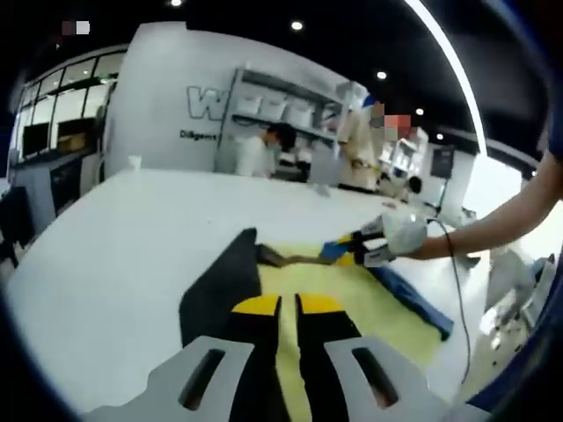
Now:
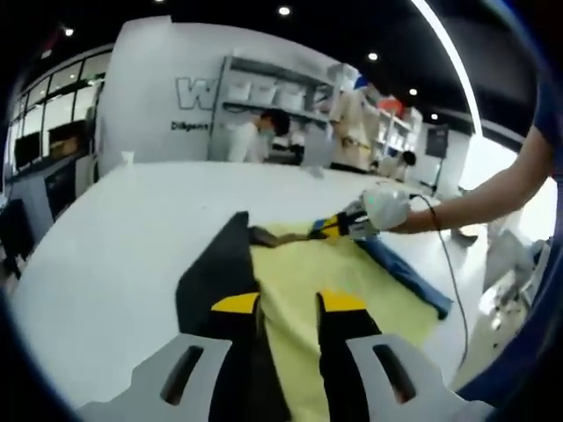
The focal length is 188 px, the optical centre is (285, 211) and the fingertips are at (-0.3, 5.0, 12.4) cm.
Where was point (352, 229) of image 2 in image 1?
[368, 256]
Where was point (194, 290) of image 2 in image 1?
[200, 306]
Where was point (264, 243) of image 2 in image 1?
[270, 263]
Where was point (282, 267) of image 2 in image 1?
[289, 288]
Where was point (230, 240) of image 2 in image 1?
[237, 256]
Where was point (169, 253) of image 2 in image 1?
[174, 265]
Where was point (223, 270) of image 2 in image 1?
[230, 287]
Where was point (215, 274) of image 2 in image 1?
[221, 291]
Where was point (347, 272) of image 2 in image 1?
[354, 296]
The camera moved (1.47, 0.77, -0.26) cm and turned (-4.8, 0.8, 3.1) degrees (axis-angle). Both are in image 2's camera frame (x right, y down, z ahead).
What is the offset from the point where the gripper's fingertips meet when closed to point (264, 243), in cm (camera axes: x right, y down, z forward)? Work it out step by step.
Match in image 1: (270, 263)
Lens distortion: small
Corrected for the turn = (270, 263) rotated by (4.8, -0.8, -3.1) degrees = (270, 247)
Parallax in x = 270 - 264 = 6 px, too small to triangulate
Estimated depth: about 35.2 cm
Right of the camera: about -4.1 cm
Down from the camera: about 6.2 cm
Offset = (right, down, depth) - fingertips = (-4.1, 6.2, 35.2) - (-0.3, 5.0, 12.4) = (-3.8, 1.2, 22.8) cm
Is that point where the fingertips would close? no
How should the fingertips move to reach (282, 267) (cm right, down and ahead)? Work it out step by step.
Match in image 1: (289, 288)
Lens distortion: small
Corrected for the turn = (289, 288) rotated by (4.8, -0.8, -3.1) degrees = (290, 270)
Parallax in x = 290 - 282 = 8 px, too small to triangulate
Estimated depth: about 29.9 cm
Right of the camera: about -0.5 cm
Down from the camera: about 9.2 cm
Offset = (right, down, depth) - fingertips = (-0.5, 9.2, 29.9) - (-0.3, 5.0, 12.4) = (-0.2, 4.2, 17.5) cm
Is that point where the fingertips would close? no
